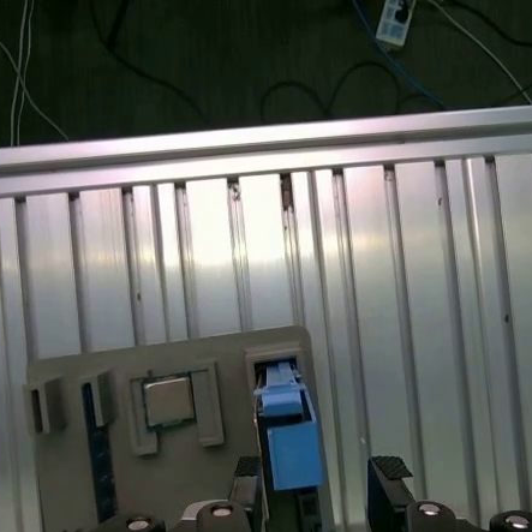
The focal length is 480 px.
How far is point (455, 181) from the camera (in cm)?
36.9
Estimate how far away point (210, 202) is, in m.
0.361
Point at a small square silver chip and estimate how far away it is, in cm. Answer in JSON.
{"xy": [171, 400], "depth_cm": 33.8}
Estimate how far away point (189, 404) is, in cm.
34.1
